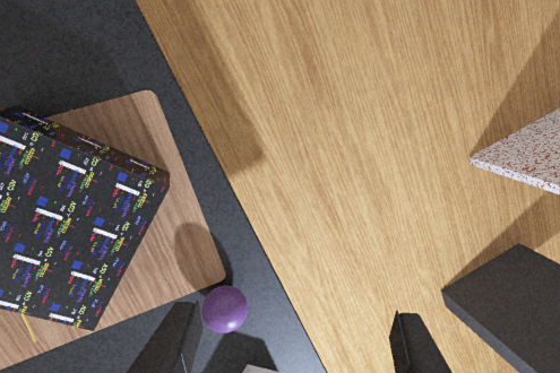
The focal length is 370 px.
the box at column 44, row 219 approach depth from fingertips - 187 mm.
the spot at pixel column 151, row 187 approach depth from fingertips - 224 mm.
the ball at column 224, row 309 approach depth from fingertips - 207 mm.
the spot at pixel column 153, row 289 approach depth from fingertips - 231 mm.
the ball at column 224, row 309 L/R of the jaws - Left.
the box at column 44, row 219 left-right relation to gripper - Left.
